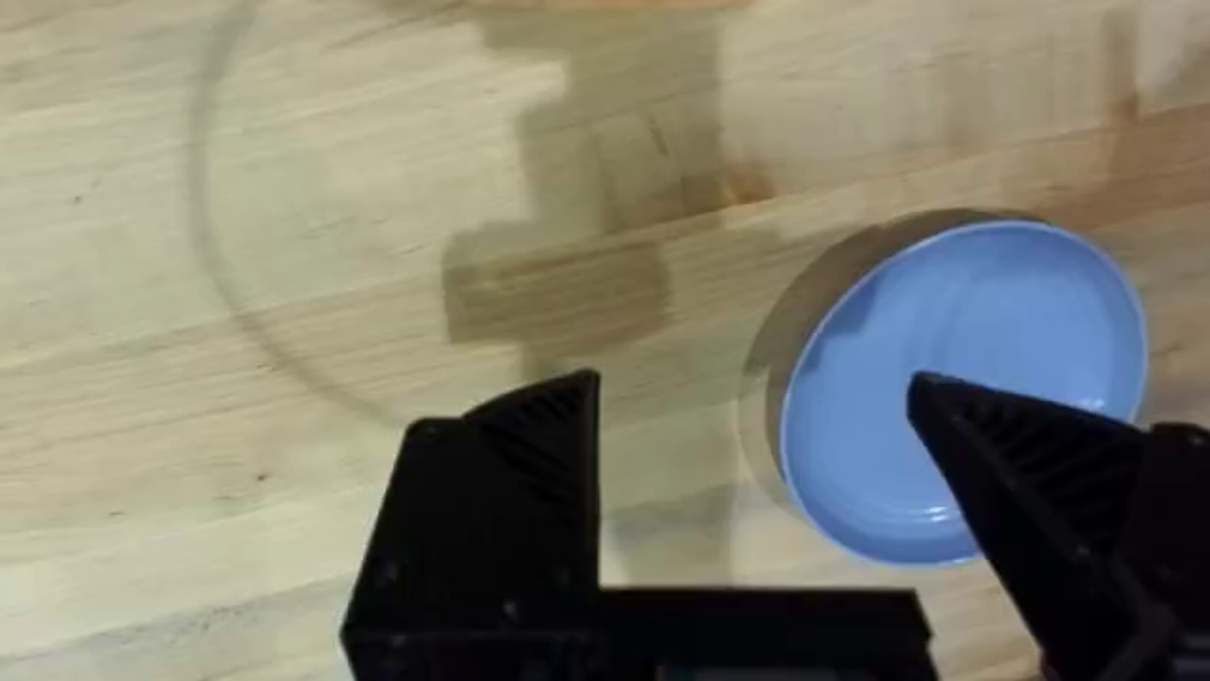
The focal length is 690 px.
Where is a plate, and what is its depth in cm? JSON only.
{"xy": [965, 360], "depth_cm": 33.5}
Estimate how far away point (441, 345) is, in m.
0.313
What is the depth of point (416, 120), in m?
0.285
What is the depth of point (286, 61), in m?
0.274
